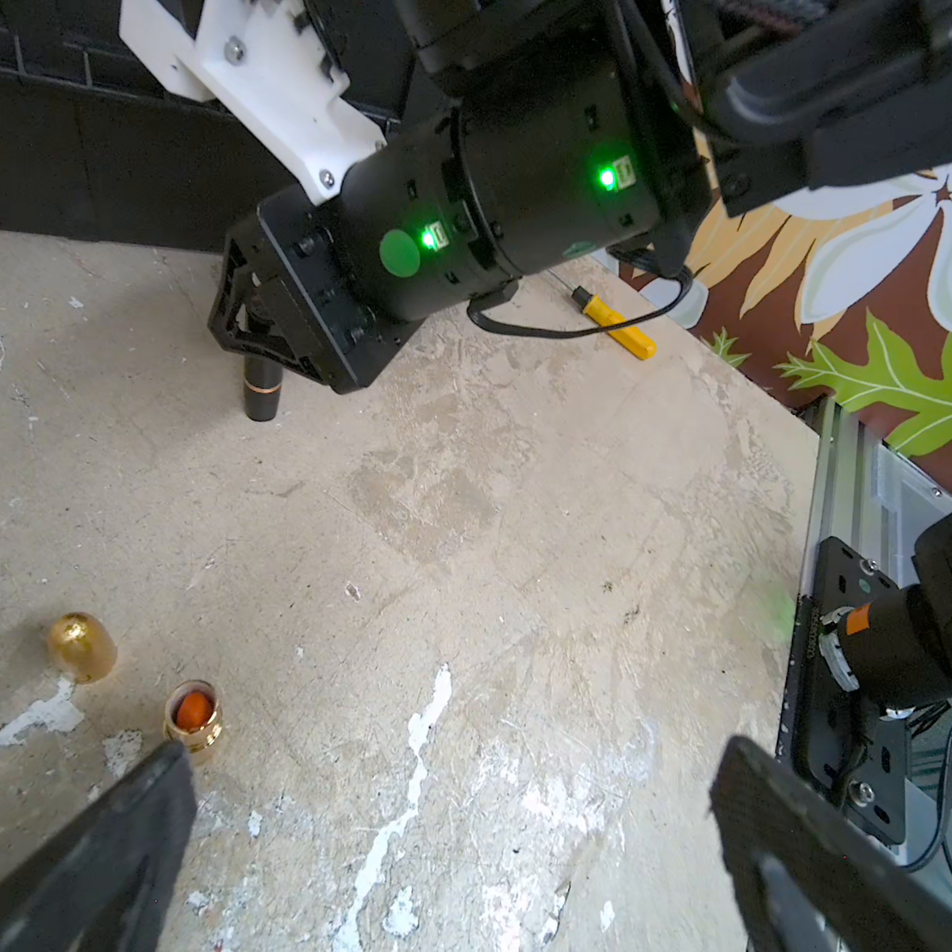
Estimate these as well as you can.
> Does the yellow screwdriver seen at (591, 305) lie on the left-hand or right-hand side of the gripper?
right
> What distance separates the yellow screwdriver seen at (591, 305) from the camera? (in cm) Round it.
48
